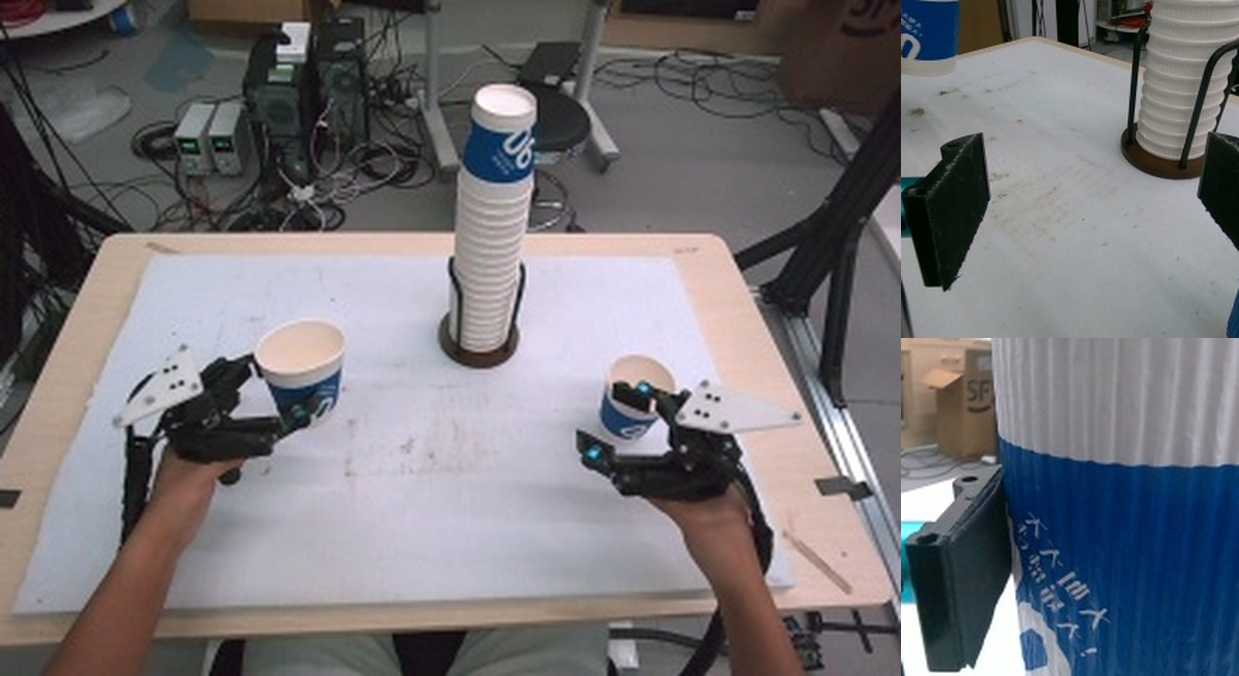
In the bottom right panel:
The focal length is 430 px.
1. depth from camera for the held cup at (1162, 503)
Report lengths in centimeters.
6.6 centimeters.
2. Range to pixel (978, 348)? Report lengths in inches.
96.3 inches.
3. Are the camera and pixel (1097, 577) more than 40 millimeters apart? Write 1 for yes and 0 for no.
1
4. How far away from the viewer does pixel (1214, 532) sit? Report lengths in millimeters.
67 millimeters.
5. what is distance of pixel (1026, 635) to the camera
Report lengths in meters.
0.094 meters.
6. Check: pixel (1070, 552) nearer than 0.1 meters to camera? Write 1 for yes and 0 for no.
1
